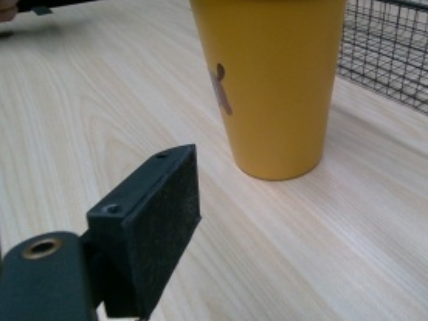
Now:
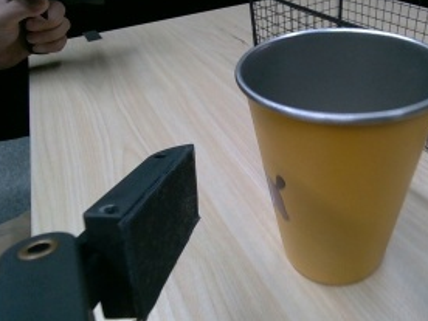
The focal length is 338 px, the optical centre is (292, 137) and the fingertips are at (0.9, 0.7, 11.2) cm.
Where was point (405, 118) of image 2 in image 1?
out of view
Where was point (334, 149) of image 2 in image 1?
[262, 22]
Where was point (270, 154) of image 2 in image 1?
[210, 42]
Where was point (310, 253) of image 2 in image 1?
[255, 146]
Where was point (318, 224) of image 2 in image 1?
[257, 109]
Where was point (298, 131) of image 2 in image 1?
[231, 7]
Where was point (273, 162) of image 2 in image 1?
[213, 50]
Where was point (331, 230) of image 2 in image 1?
[268, 114]
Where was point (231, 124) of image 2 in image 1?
[186, 75]
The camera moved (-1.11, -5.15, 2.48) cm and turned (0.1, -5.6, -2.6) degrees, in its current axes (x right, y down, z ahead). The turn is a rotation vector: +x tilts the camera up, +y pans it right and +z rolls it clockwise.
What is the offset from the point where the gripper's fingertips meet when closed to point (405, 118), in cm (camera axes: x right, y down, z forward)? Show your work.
Match in image 1: out of view, so can't triangulate
Depth ≈ 10.6 cm
Right of the camera = (x - centre x) · depth / focal length = (405 - 292) · 10.6 / 338 = 3.5 cm
Down from the camera = (y - centre y) · depth / focal length = (118 - 137) · 10.6 / 338 = -0.6 cm
From the fingertips = (right, down, depth) - fingertips = (3.5, -0.6, 10.6) - (0.9, 0.7, 11.2) = (2.6, -1.3, -0.6) cm
If I closed now, would that point be between the fingertips? maybe
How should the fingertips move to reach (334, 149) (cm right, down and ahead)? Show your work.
Match in image 1: (262, 22)
Lens distortion: small
Corrected for the turn = (262, 22) rotated by (-0.1, 5.6, 2.6) degrees = (300, 23)
Disparity in y = 23 - 149 = -126 px
Pixels from centre = 23 - 137 = -114 px
Depth = (focal length · move down - pixels from centre · move ahead) / disparity = (338 · (-5.15) - (-114) · 2.48) / (-126) = (-1740.7 - (-282.72)) / (-126) = -1457.98 / (-126) = 11.6 cm
Right of the camera = (x - centre x) · depth / focal length = (334 - 292) · 11.6 / 338 = 1.4 cm
Down from the camera = (y - centre y) · depth / focal length = (149 - 137) · 11.6 / 338 = 0.4 cm
From the fingertips = (right, down, depth) - fingertips = (1.4, 0.4, 11.6) - (0.9, 0.7, 11.2) = (0.5, -0.3, 0.4) cm
If I closed now, would that point be between the fingertips? yes
